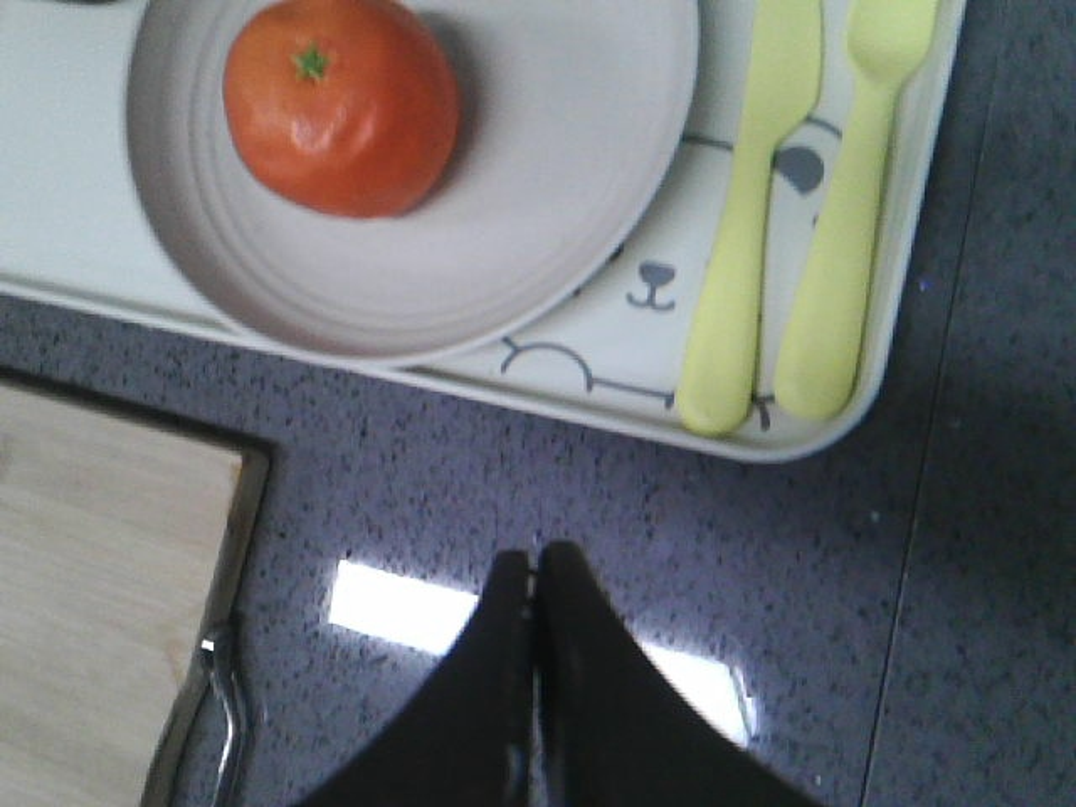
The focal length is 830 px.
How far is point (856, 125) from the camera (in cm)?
25.0
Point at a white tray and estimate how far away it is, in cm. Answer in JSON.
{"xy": [596, 362], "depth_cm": 27.0}
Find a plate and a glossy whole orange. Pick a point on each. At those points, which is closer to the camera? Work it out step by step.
Plate: pixel (577, 88), depth ~ 28.1 cm
Glossy whole orange: pixel (342, 93), depth ~ 23.6 cm
Compare the depths: 23.6 < 28.1
Answer: glossy whole orange
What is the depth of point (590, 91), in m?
0.280
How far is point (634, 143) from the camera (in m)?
0.273
